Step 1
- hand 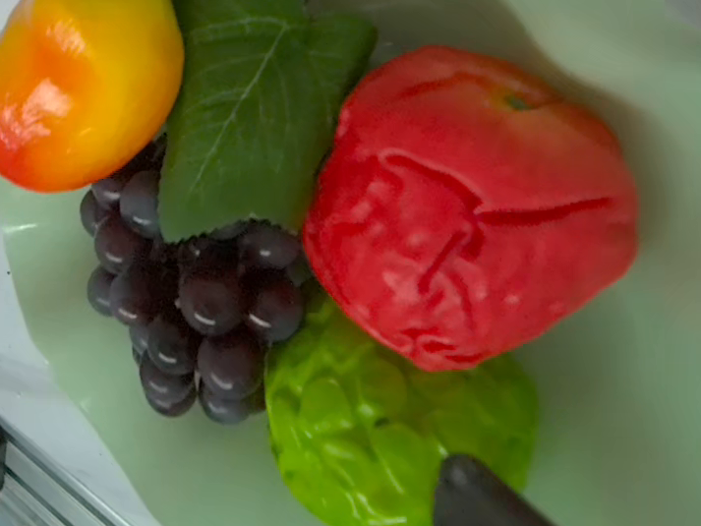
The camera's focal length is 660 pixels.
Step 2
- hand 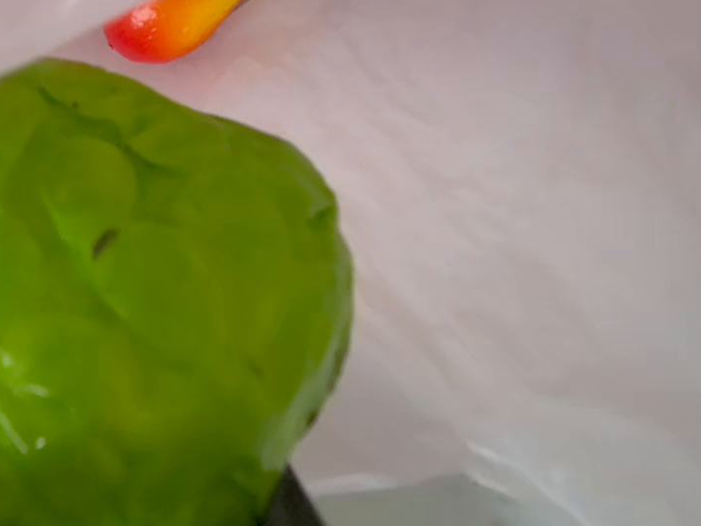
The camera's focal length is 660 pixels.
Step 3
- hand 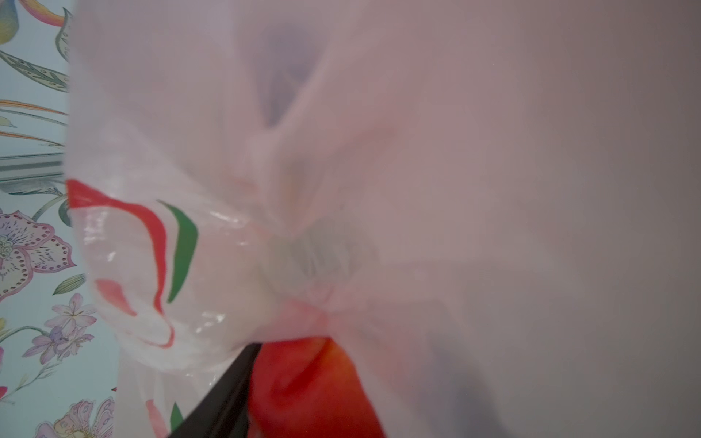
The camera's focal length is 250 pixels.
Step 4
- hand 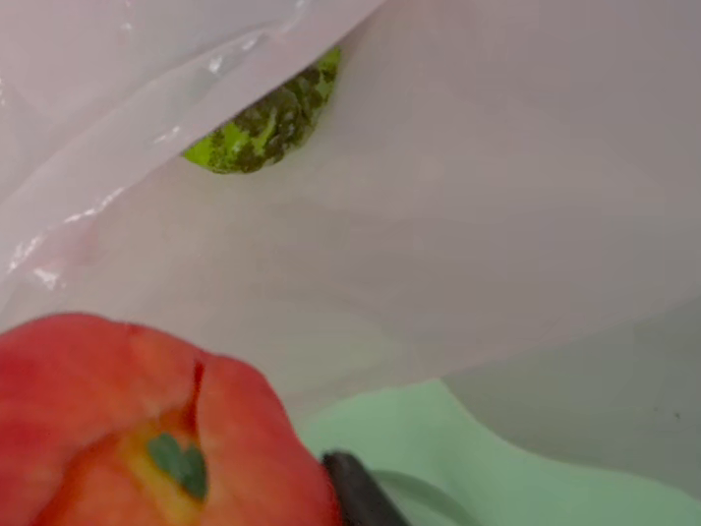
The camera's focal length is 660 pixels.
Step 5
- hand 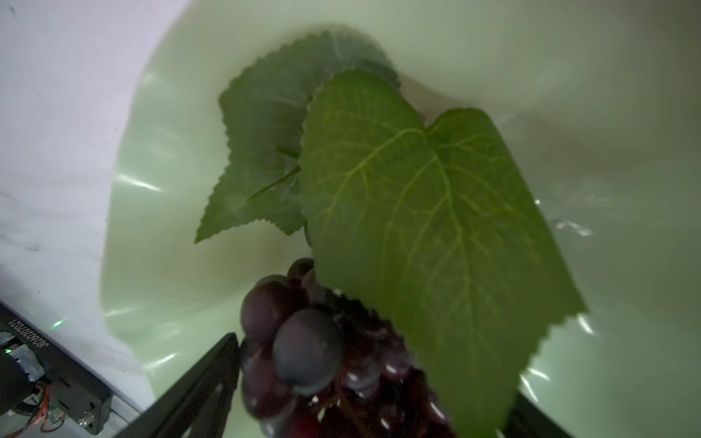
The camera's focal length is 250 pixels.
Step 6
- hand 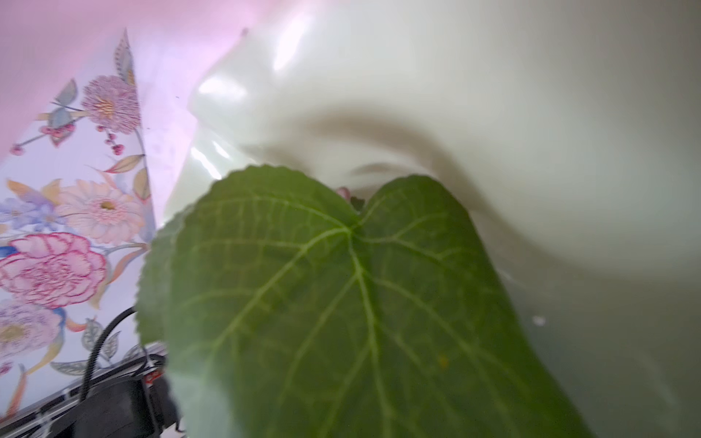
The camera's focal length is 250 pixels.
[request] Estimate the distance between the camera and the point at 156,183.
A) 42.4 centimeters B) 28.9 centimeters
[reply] A
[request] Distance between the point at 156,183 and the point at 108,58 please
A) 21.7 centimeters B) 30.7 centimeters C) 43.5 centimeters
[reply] A
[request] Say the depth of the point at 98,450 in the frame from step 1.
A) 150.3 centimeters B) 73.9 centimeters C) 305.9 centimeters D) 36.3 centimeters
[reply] D
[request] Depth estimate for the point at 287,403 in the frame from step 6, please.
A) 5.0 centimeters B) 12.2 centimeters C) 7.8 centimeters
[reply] A
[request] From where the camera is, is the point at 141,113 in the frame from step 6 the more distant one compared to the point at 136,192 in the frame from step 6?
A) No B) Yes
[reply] A
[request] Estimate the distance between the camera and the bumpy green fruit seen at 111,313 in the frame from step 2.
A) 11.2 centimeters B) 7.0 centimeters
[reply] B
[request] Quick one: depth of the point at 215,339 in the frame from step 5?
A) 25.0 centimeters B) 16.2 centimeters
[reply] B
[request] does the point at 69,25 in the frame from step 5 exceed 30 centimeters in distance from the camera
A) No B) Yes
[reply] A
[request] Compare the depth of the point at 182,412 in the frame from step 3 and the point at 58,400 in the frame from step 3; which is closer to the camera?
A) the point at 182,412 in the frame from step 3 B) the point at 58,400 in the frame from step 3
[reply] A
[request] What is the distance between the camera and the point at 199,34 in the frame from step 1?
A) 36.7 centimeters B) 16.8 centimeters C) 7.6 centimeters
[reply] B
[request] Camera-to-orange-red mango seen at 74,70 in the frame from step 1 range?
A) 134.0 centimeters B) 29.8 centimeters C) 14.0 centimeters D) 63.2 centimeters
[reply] C
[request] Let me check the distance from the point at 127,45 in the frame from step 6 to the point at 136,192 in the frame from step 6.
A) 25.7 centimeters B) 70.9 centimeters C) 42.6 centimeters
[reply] A
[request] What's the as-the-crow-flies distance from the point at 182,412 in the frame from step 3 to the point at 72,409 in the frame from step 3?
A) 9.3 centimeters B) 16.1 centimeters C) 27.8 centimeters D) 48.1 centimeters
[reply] D
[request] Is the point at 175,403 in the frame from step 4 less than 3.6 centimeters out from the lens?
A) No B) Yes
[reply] A
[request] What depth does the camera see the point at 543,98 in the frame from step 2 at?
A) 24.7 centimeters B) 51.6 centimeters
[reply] A
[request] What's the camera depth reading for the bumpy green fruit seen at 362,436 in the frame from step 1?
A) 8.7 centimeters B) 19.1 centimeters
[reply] B
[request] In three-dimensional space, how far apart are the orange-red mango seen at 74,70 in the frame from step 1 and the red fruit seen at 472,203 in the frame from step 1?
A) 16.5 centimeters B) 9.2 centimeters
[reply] B
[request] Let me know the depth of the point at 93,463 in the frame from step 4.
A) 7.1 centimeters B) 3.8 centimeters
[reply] A
